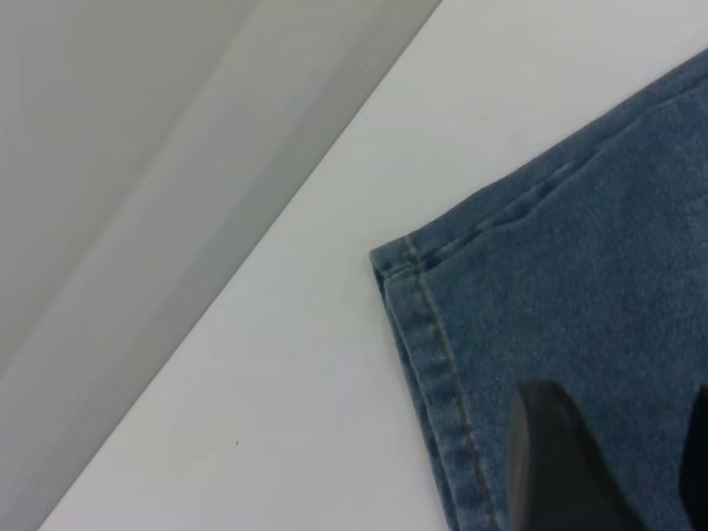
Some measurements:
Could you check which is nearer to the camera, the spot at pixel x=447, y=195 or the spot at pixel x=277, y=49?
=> spot at pixel x=447, y=195
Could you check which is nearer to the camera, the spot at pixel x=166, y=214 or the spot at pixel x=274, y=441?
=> spot at pixel x=274, y=441
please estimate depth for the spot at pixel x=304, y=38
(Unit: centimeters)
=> 36.5
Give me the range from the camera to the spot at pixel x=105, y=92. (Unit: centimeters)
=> 32.4
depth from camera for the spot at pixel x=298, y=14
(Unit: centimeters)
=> 36.1
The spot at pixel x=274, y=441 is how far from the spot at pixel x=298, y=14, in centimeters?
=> 21.1
